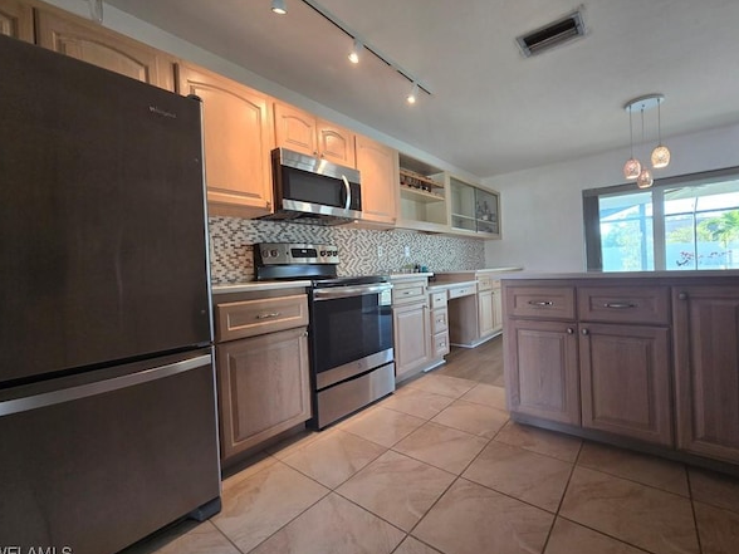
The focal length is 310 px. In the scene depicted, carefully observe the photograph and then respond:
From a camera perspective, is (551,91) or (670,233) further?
(670,233)

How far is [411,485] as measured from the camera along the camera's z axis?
146cm

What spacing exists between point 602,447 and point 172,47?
3.30 meters

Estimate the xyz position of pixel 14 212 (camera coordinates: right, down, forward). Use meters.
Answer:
(-1.02, -0.19, 0.93)

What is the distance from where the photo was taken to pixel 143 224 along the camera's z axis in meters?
1.15

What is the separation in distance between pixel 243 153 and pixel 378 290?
128cm

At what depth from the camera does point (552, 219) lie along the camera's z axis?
4.55 meters

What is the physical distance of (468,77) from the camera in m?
2.31

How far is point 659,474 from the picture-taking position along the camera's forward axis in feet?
4.66

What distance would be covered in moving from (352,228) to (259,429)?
1832mm

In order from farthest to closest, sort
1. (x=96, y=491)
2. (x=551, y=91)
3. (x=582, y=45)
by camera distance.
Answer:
(x=551, y=91)
(x=582, y=45)
(x=96, y=491)

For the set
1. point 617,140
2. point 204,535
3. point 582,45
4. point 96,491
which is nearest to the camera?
point 96,491

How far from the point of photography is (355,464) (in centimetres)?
164

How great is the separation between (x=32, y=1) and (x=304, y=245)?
1661mm

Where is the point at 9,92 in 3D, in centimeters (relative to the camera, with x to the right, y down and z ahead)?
(-103, -53, 92)

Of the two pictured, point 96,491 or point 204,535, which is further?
point 204,535

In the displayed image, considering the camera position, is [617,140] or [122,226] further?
[617,140]

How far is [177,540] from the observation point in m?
1.23

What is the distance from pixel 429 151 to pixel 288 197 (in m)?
2.56

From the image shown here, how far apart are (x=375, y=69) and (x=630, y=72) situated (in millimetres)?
1933

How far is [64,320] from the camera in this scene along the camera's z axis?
1.00 metres

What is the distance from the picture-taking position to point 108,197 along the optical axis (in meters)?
1.08

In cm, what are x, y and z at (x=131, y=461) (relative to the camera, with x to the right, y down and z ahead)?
(-81, 63, 112)
